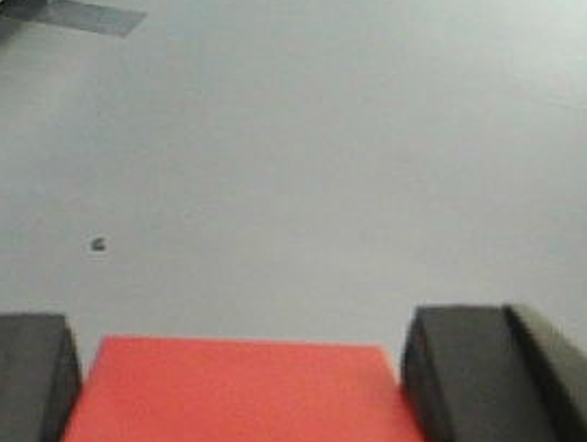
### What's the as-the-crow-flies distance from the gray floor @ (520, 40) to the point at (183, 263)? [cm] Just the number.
102

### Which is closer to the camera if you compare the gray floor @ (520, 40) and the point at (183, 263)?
point at (183, 263)

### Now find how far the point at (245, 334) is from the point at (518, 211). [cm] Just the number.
55

